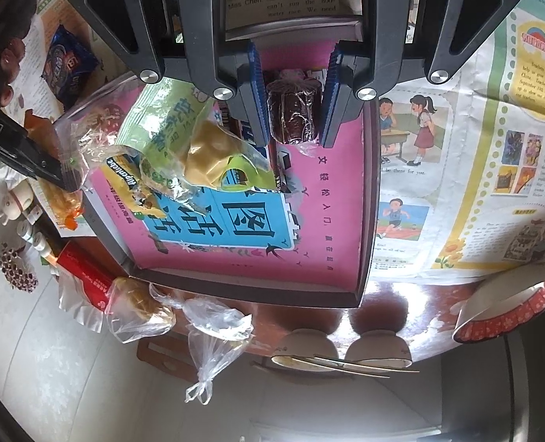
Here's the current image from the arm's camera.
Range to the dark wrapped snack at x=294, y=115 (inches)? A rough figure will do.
4 in
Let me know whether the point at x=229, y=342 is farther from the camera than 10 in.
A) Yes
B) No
A
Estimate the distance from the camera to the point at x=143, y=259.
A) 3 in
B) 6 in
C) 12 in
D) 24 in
C
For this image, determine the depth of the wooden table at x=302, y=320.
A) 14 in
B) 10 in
A
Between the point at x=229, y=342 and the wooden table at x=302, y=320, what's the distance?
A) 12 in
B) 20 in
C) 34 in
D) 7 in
D
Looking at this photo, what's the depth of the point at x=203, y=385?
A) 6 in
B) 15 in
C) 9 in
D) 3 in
B
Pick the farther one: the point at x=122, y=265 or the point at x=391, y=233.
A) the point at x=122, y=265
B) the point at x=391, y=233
A
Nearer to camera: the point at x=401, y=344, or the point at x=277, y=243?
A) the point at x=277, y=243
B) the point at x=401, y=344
A
